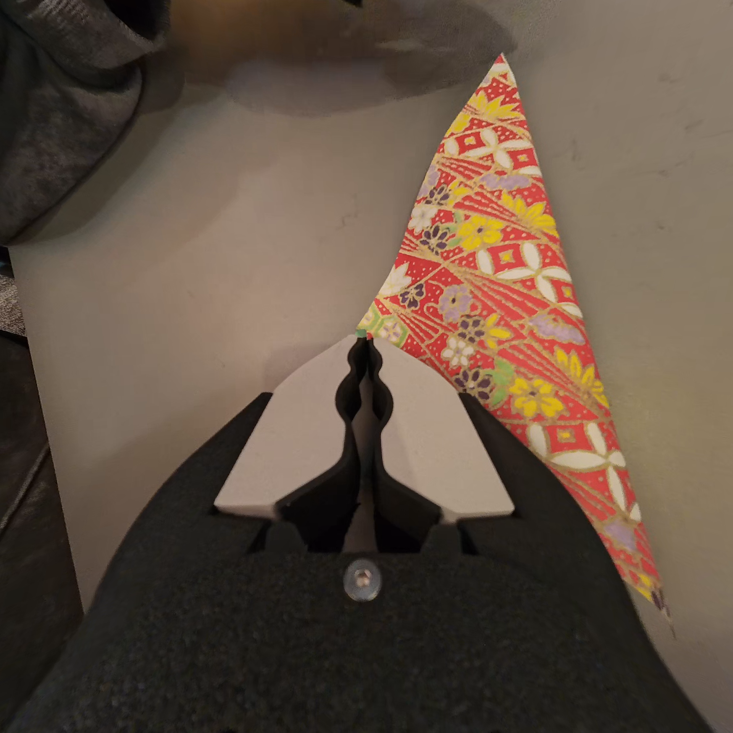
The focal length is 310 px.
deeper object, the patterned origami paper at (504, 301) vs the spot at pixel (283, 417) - The patterned origami paper at (504, 301).
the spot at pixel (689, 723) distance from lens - 1.6 in.
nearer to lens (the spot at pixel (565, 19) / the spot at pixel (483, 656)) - The spot at pixel (483, 656).
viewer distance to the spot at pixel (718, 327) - 4.5 in.
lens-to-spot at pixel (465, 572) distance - 2.0 in.
